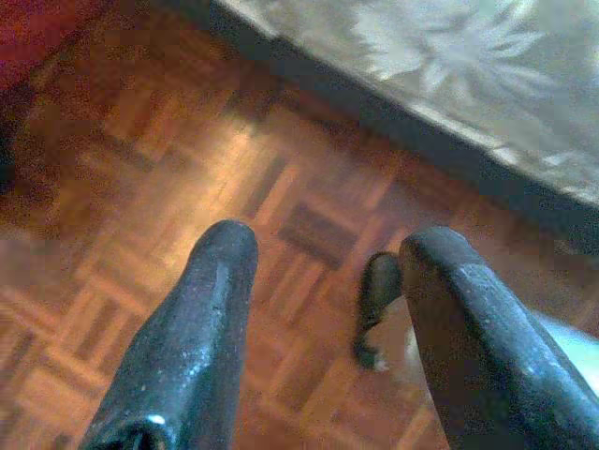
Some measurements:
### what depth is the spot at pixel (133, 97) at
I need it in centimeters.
Maybe 71.8 cm.

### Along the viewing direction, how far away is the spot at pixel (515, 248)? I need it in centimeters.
About 66.8 cm from the camera.

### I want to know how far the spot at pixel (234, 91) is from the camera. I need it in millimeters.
Around 698 mm.

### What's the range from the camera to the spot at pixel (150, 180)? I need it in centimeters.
It's roughly 70.8 cm from the lens.

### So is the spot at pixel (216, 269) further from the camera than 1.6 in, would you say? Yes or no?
yes

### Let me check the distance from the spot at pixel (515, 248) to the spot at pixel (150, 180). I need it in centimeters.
Estimated: 68.1 cm.

